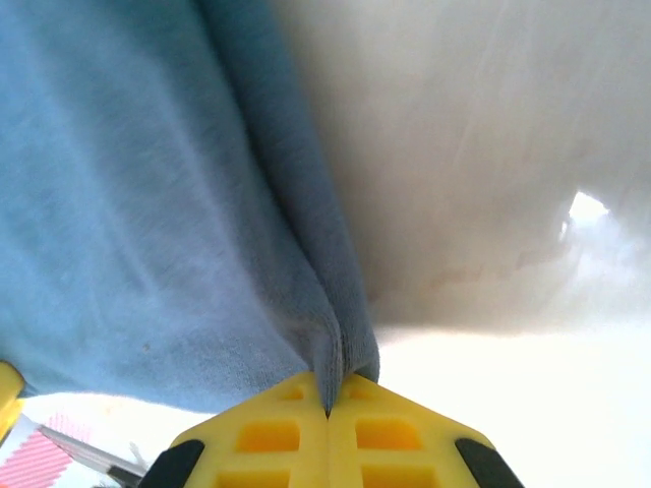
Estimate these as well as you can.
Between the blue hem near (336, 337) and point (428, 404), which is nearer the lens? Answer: blue hem near (336, 337)
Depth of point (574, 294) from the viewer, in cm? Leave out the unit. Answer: 7.2
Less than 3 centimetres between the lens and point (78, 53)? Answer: No
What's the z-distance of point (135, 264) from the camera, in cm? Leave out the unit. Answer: 10.9
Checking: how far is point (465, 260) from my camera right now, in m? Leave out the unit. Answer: 0.078
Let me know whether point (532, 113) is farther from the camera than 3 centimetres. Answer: Yes
